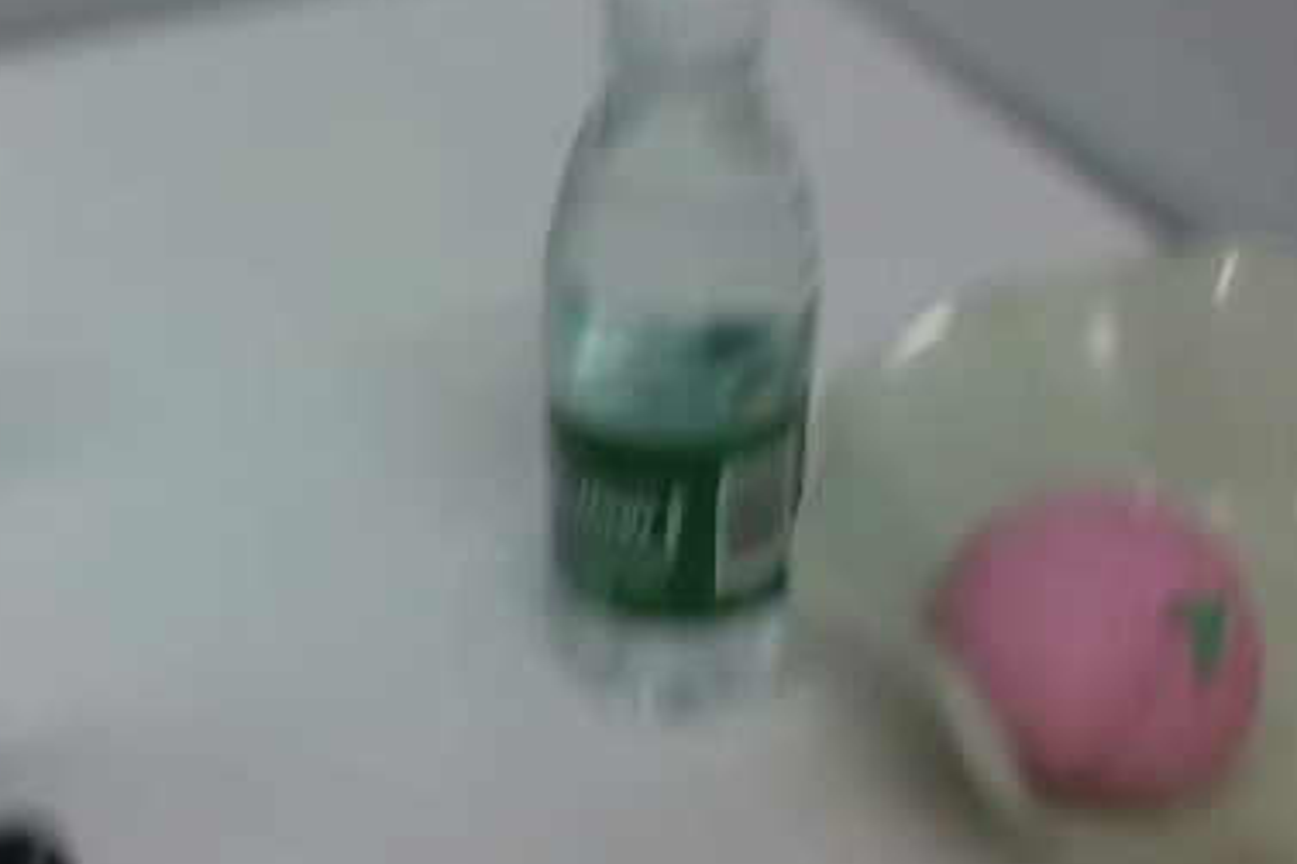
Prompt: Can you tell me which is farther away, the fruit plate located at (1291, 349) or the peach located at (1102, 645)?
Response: the fruit plate

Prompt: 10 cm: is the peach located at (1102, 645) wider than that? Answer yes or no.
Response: no

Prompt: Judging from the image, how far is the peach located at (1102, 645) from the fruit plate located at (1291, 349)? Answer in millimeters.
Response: 138 mm

